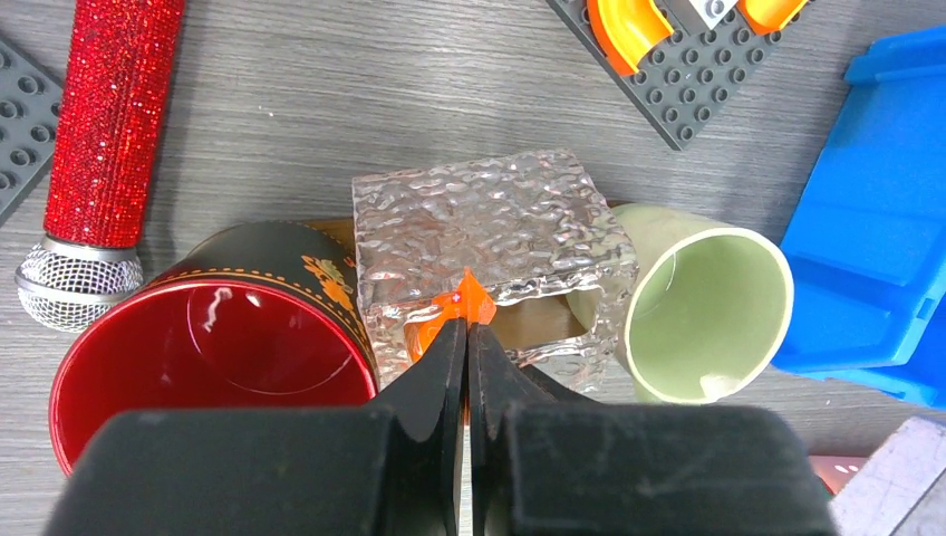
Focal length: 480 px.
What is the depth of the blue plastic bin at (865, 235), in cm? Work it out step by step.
Actual size ≈ 21.2 cm
Opposite edges: (860, 57), (860, 382)
Size in pixels = 382 − 57 = 325 px
Distance = focal length × actual size / size in pixels = 480 × 21.2 / 325 = 31.3 cm
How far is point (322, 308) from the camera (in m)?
0.163
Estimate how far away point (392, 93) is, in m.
0.275
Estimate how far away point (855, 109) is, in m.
0.320
